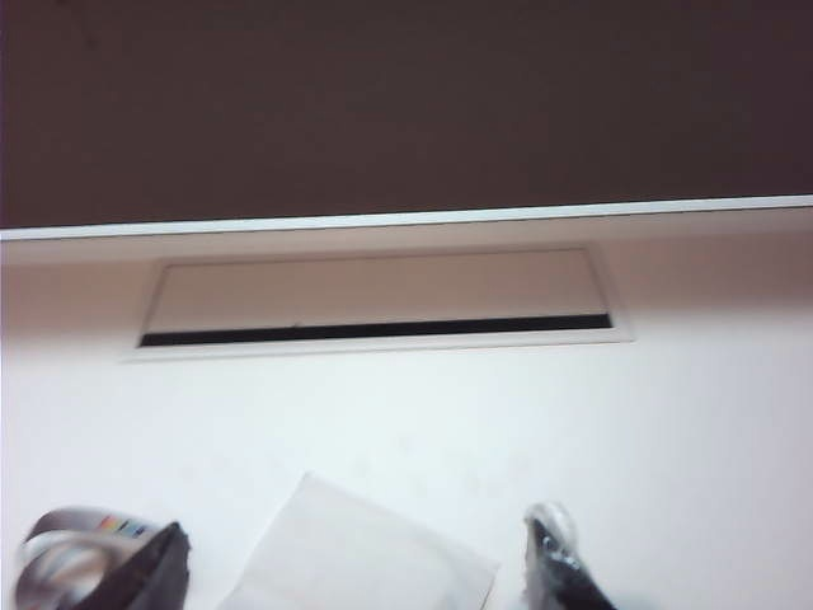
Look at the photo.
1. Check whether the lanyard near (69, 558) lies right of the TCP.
no
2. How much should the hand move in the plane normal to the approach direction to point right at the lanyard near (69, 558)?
To center the lanyard near (69, 558) on the tool axis, the gripper moves 19.0 centimetres to the left and 21.4 centimetres down.
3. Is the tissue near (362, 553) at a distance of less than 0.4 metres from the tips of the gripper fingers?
yes
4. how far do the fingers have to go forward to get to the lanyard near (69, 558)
Moving straight along its axis, the tool tip reaches the level of the lanyard near (69, 558) after 13.8 centimetres.
